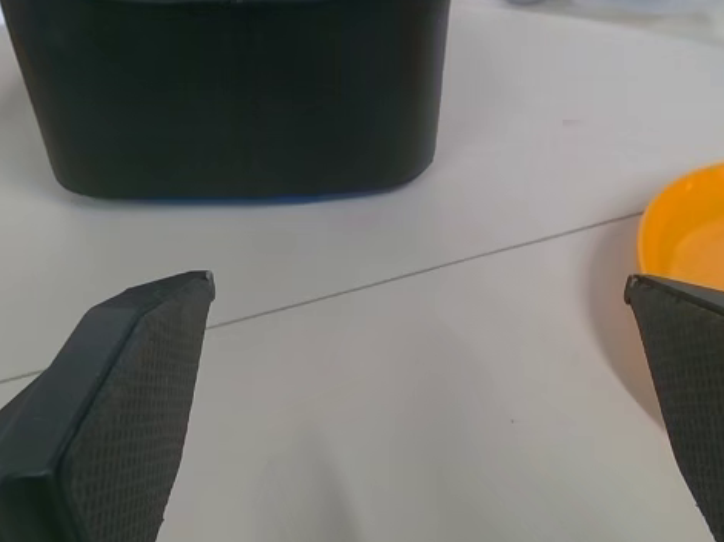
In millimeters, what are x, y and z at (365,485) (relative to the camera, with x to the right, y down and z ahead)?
(1, 65, 185)

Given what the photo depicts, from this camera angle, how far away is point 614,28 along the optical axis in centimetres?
47.9

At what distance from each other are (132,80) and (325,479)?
0.186 m

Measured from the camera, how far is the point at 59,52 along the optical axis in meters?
0.254

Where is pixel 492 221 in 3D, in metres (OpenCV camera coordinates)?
(0.063, -0.024, 0.290)

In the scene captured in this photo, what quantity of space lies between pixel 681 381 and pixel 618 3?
1.660 ft

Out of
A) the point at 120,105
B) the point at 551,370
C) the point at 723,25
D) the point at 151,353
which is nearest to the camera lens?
the point at 151,353

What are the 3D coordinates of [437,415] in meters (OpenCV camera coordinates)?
(0.025, 0.048, 0.205)

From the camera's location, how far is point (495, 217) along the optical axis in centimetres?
29.2

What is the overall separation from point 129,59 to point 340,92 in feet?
0.298

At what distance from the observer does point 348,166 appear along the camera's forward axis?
0.959 ft

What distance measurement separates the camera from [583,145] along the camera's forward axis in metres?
0.339

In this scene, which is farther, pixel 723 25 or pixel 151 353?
pixel 723 25

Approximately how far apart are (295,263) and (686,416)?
19.9 cm

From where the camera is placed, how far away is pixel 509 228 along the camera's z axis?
28.5 centimetres

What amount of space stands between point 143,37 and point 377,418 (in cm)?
18.0

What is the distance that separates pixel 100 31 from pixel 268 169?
3.62 inches

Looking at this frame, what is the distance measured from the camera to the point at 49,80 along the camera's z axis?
0.868 ft

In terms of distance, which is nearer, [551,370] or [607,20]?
[551,370]

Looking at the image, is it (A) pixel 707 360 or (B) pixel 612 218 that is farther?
(B) pixel 612 218

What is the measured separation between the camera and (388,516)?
17.8 cm

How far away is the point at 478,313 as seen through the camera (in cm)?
24.4

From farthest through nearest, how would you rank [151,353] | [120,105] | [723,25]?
[723,25] > [120,105] > [151,353]
